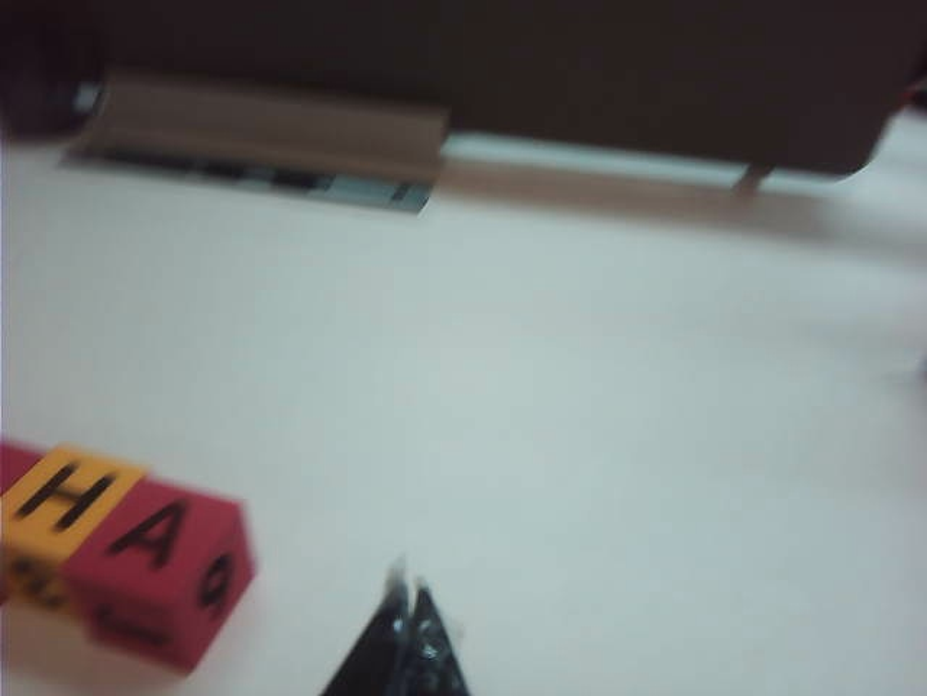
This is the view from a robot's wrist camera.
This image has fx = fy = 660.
Prompt: I'd like to know the width of the block at [162, 572]. (in inches)
Response: 2.6 inches.

Prompt: Please tell me the depth of the block at [162, 572] as seen from the camera. (in inches)
Response: 10.1 inches.

